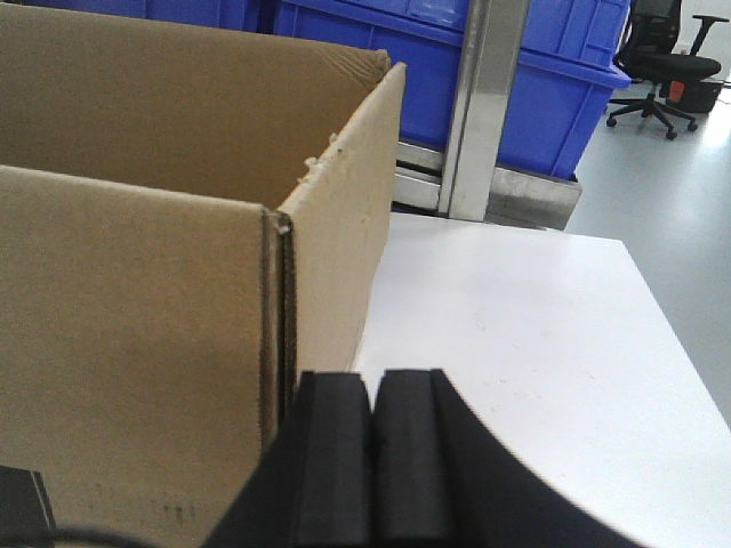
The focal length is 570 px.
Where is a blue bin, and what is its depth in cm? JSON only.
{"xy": [560, 97], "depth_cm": 72.3}
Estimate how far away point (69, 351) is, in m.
0.199
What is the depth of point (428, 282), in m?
0.612
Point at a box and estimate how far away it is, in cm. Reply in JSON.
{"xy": [189, 267], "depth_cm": 17.2}
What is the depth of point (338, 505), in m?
0.074
